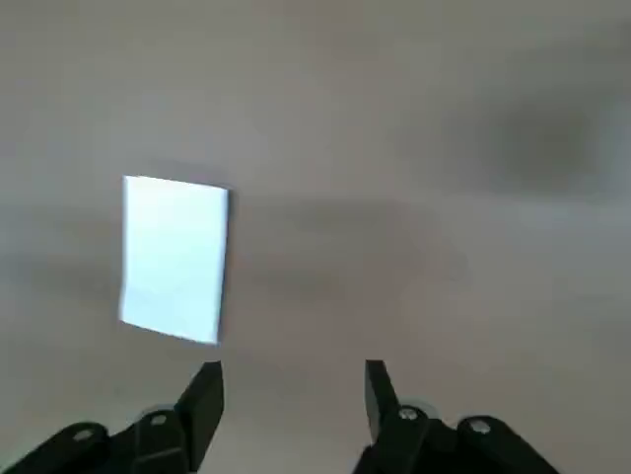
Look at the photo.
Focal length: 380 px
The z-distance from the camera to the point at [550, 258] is 39.9 centimetres.
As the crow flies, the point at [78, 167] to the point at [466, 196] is 54.1 centimetres.
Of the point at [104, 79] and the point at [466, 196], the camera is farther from the point at [104, 79].
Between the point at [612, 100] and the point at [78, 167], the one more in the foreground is the point at [612, 100].
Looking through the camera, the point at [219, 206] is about 50.0 centimetres away.
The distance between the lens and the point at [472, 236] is 41.9 centimetres.
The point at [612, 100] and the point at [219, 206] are 44.5 centimetres apart.
